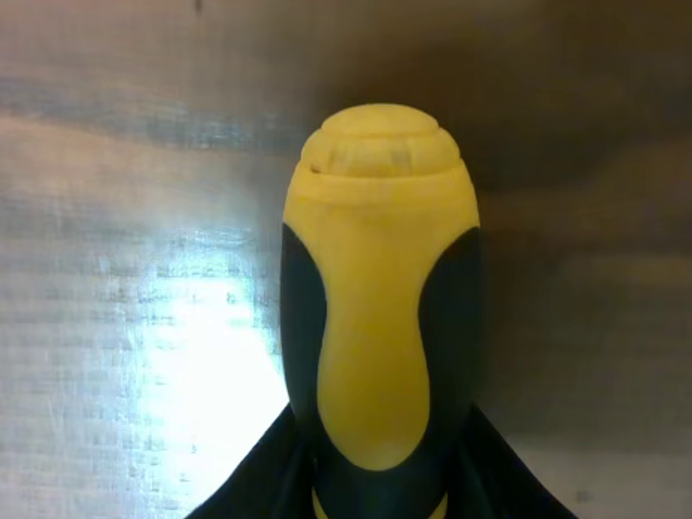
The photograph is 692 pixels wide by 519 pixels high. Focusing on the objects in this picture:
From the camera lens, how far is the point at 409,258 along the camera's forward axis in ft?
0.200

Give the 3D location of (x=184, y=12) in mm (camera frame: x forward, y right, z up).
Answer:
(79, -26, 40)

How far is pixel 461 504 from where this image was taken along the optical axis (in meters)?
0.066

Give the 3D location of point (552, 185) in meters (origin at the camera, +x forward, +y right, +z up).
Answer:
(0.082, 0.036, 0.013)

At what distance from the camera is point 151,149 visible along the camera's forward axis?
86 millimetres

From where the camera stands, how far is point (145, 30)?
81mm

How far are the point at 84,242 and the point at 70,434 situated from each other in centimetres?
4.4

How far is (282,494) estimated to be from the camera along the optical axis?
0.210 ft

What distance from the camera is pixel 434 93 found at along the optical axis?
0.079m

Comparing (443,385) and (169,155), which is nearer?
(443,385)

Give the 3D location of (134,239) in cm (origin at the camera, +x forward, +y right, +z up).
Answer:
(9.2, -3.9, 0.4)

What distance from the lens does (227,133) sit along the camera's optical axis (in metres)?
0.084

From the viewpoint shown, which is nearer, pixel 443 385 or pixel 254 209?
pixel 443 385

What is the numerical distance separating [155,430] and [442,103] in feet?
0.285

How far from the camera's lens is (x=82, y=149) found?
8.7cm

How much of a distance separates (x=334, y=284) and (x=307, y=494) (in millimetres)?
37

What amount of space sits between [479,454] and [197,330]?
5.7cm

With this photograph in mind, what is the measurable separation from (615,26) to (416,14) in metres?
0.032

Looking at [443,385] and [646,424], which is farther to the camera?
[646,424]

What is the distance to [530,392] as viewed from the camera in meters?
0.094

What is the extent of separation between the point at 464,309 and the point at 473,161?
30mm
